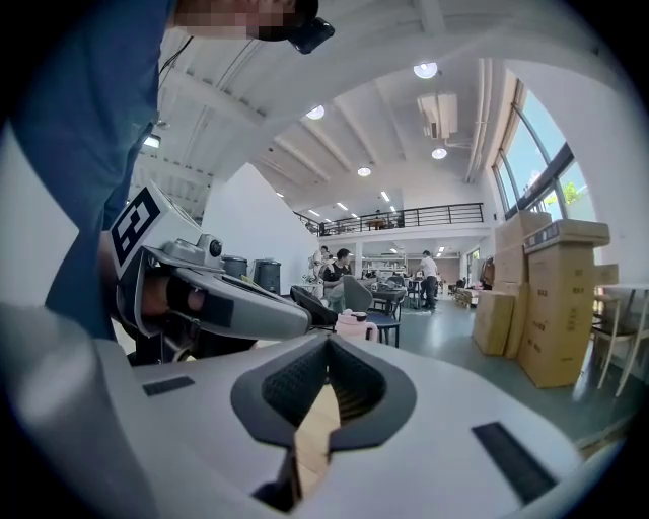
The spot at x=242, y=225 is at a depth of 3.0 meters.
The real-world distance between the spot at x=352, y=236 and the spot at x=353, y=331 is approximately 6.4 meters.
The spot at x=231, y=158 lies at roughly 1.8 meters from the camera.
